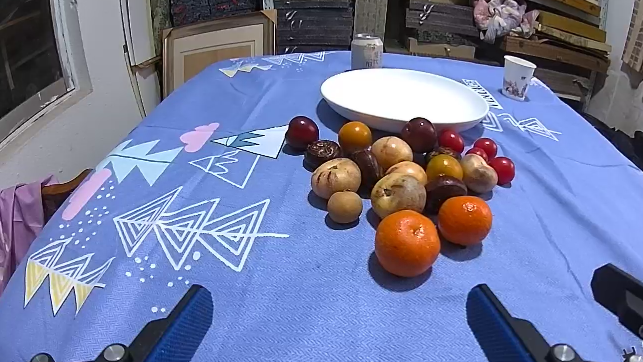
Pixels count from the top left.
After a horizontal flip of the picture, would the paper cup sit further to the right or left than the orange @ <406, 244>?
Left.
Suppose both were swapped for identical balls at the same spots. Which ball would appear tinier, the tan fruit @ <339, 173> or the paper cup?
The paper cup.
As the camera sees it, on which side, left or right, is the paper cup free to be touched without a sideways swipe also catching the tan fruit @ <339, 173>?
Right.
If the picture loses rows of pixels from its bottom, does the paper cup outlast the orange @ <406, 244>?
Yes.
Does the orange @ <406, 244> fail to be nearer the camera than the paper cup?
No.
